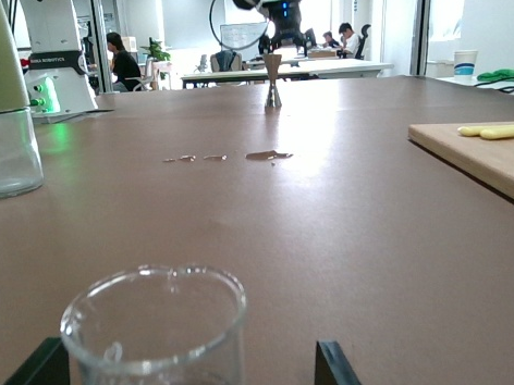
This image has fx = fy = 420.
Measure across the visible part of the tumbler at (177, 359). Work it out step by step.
Actual size: about 6.6 cm
Edge pixels: (75, 360), (243, 359)
Apparent size = sqrt((243 - 75)^2 + (360 - 359)^2) = 168 px
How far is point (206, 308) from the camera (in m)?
0.21
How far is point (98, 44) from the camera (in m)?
1.59
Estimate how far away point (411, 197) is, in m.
0.35
